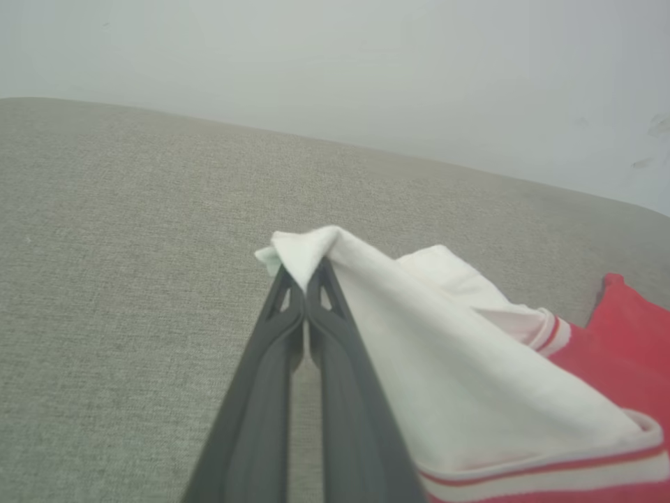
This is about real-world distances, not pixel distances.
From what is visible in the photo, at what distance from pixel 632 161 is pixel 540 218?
0.530m

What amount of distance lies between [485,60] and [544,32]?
0.322 feet

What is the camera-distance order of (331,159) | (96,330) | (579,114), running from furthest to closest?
(579,114)
(331,159)
(96,330)

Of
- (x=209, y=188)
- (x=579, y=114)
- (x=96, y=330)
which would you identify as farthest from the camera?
(x=579, y=114)

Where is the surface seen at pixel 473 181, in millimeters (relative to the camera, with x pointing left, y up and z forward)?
(-180, 92, 450)

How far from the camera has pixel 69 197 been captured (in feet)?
0.813

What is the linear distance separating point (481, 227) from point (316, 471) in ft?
0.909

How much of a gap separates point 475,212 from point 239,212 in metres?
0.251

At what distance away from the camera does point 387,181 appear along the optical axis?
38.3 cm

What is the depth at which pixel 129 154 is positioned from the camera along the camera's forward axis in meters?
0.309

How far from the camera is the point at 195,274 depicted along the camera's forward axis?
8.80 inches

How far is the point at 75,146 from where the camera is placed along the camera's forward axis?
0.301 metres

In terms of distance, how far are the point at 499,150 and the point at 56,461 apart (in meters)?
0.762

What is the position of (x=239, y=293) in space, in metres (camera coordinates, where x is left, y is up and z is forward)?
(0.063, -0.027, 0.222)

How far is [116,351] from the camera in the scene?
0.178m

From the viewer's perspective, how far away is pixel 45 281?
0.194 meters

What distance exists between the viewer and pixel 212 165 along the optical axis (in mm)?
325

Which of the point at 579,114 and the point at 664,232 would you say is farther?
the point at 579,114

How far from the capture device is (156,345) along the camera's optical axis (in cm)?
18.6

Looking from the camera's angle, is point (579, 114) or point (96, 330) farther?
point (579, 114)

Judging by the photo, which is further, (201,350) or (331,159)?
(331,159)

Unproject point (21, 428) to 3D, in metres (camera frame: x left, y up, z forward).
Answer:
(0.143, -0.082, 0.146)

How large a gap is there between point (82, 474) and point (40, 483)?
0.017 meters
